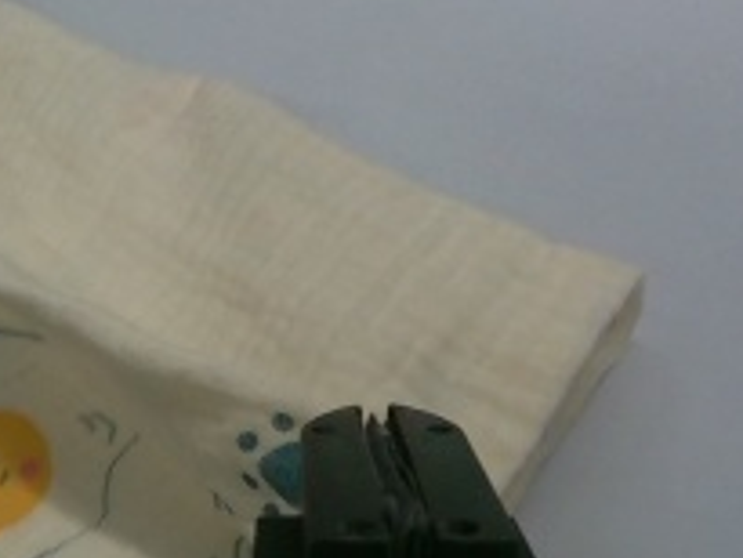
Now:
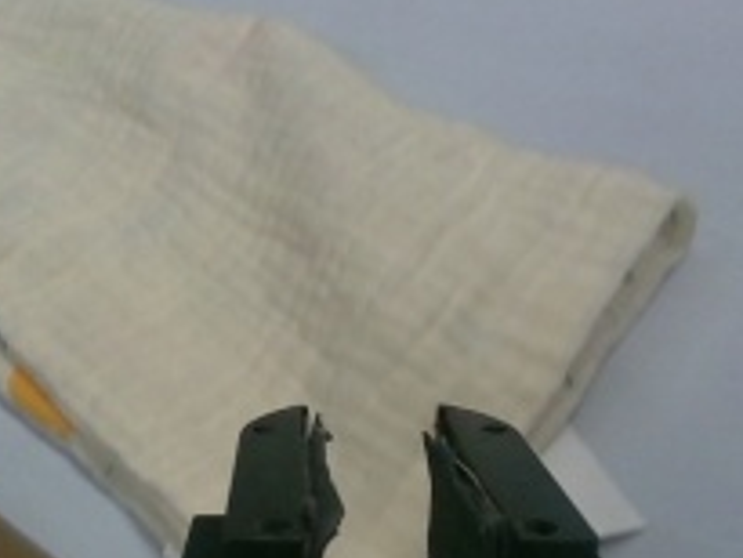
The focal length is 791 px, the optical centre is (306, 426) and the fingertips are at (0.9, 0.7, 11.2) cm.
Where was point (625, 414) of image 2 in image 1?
[574, 511]
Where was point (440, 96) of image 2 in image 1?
[394, 148]
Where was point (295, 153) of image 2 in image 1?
[237, 212]
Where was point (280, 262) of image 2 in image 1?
[220, 320]
